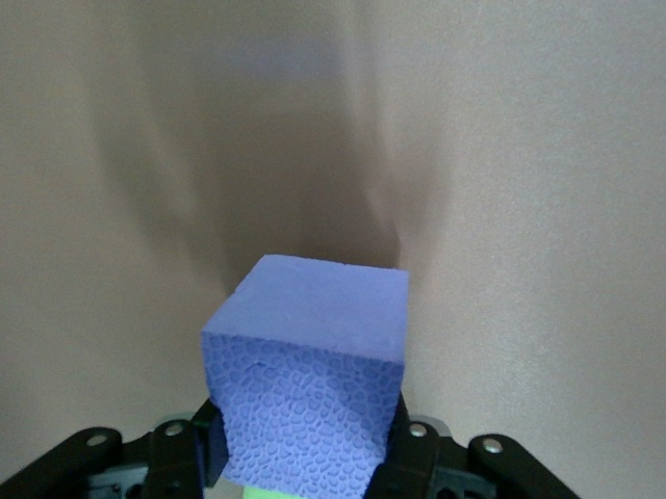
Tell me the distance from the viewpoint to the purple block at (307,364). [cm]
11.2 centimeters.
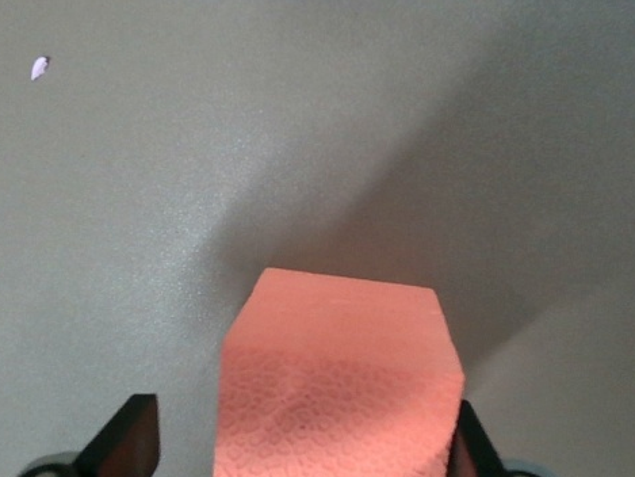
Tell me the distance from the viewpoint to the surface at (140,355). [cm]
20.2 centimeters.
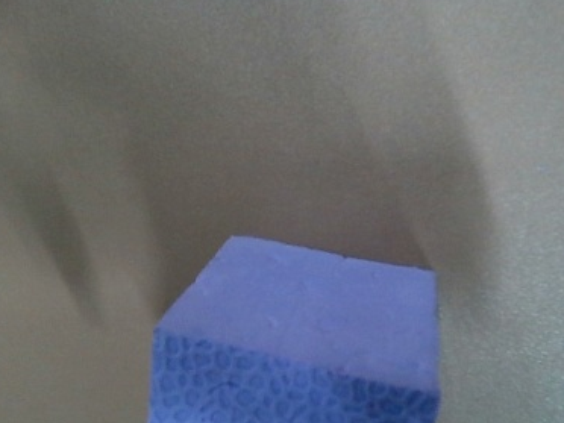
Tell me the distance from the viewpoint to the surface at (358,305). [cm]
14.2 centimeters.
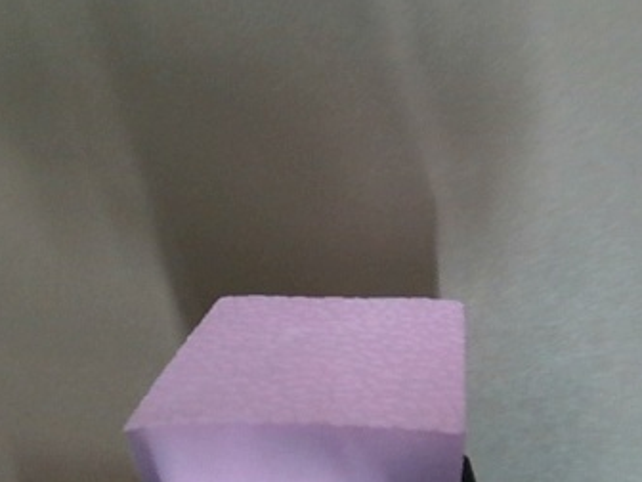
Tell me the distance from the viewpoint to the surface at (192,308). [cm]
21.4 centimeters.
